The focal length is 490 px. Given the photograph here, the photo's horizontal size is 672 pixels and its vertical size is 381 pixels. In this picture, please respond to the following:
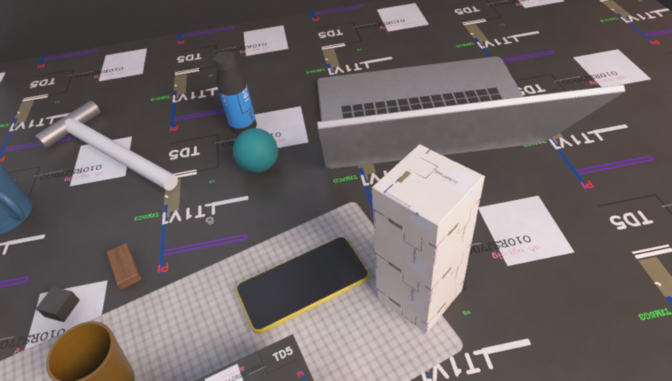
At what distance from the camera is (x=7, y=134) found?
0.87 metres

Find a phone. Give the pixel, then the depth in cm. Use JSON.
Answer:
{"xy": [300, 284], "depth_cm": 59.2}

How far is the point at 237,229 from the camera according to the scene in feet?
2.20

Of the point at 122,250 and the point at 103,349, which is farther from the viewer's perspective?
the point at 122,250

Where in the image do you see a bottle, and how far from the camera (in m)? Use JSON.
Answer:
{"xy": [234, 94], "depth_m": 0.750}

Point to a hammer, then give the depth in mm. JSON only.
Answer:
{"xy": [104, 144], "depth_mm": 785}

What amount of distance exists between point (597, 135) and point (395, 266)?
1.454ft

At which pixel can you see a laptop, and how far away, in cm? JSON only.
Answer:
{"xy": [442, 121], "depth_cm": 55.9}

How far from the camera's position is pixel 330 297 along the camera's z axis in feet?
1.90

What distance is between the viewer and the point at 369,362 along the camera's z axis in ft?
1.73

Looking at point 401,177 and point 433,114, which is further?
point 433,114

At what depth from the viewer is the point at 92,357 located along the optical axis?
0.53 m

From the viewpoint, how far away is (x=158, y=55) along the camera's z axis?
1.01 metres

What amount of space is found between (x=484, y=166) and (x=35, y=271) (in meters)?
0.64

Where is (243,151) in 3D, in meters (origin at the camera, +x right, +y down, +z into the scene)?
(-0.133, -0.056, 0.699)

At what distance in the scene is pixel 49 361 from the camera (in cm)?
47.4

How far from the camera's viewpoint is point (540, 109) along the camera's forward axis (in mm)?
555

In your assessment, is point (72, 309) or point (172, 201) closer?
point (72, 309)

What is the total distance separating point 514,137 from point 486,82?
0.18 metres

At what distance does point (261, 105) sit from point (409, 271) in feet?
1.60

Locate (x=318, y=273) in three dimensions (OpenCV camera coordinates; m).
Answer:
(-0.021, 0.102, 0.600)
